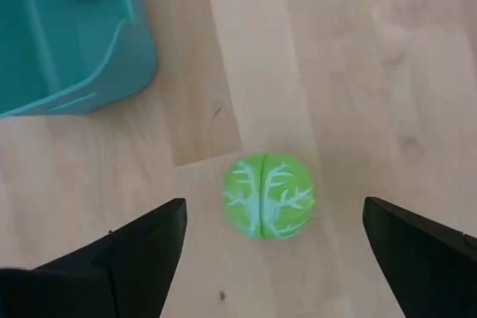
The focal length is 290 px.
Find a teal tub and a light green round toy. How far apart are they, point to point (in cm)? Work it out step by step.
Teal tub: at (60, 53), depth ≈ 21.2 cm
Light green round toy: at (268, 199), depth ≈ 14.8 cm
Gap in the image plane ≈ 18.0 cm
Depth gap = 21.2 - 14.8 = 6.4 cm
Straight-line distance = √(gap in the image plane² + depth gap²) = √(18.0² + 6.4²) = 19.1 cm
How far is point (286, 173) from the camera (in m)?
0.151
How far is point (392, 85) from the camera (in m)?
0.175
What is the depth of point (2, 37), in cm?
18.2
